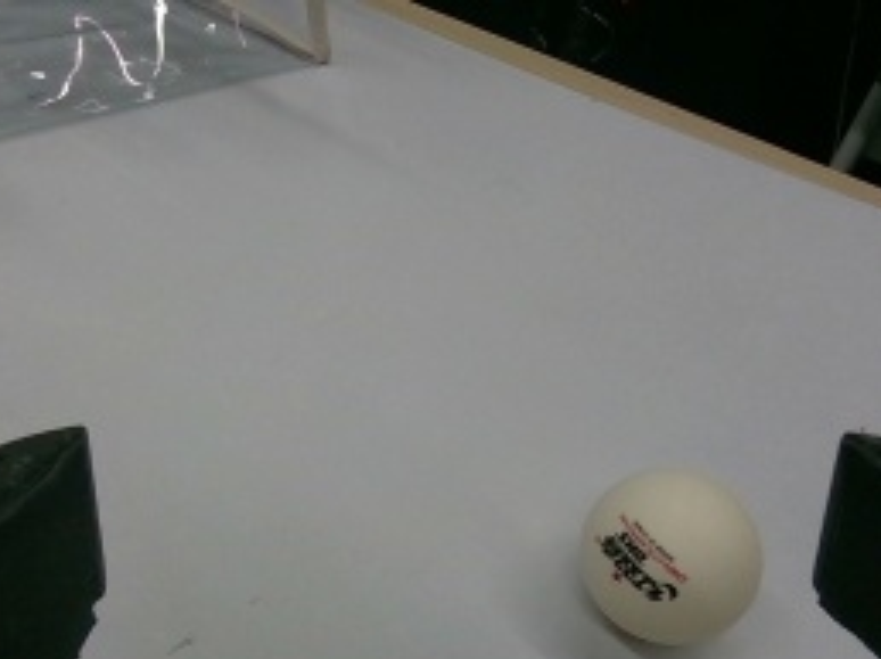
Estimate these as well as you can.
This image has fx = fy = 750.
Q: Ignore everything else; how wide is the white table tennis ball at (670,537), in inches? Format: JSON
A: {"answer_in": 1.5}
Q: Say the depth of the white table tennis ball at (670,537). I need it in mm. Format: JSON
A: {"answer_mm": 155}
